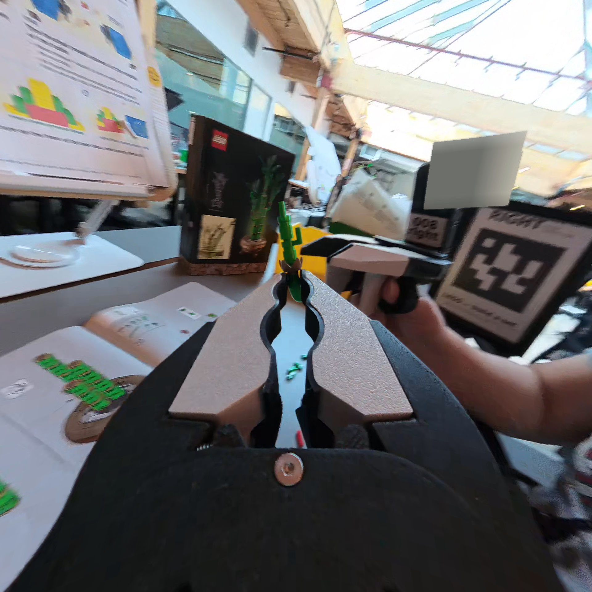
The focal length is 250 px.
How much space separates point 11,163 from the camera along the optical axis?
255 mm

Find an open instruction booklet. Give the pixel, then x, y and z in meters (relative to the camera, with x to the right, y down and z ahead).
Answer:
(96, 368), at (-0.199, 0.072, 0.247)

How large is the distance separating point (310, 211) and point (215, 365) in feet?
5.288

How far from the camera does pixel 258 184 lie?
1.559ft

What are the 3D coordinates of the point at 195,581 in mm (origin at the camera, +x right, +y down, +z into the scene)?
(-15, 43, 38)

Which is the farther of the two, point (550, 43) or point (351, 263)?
point (550, 43)

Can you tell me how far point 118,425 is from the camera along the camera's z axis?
6.2 centimetres

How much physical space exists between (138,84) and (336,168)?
1.411m

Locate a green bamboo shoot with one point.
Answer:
[288, 238]

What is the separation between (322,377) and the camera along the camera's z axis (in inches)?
2.90

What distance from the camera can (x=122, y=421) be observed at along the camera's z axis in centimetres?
6.3

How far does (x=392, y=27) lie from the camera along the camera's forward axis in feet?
16.333

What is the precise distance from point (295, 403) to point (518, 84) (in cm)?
722.8

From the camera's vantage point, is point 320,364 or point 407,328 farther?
point 407,328

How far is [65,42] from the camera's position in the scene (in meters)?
0.287

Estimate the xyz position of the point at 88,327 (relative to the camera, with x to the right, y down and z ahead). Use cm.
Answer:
(-24.4, 3.8, 29.2)

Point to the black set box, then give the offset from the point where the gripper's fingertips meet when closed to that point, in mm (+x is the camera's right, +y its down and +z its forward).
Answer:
[233,198], offset (-113, -164, 303)

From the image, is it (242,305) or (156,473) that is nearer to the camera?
(156,473)

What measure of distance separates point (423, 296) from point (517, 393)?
0.186 m

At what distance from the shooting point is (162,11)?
11.556ft
